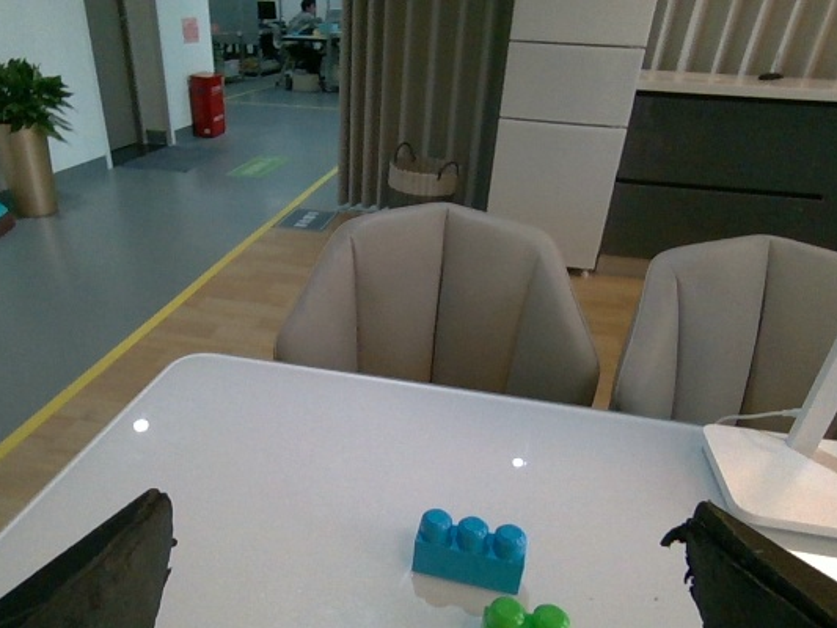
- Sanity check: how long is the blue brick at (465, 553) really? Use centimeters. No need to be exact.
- 9 centimeters.
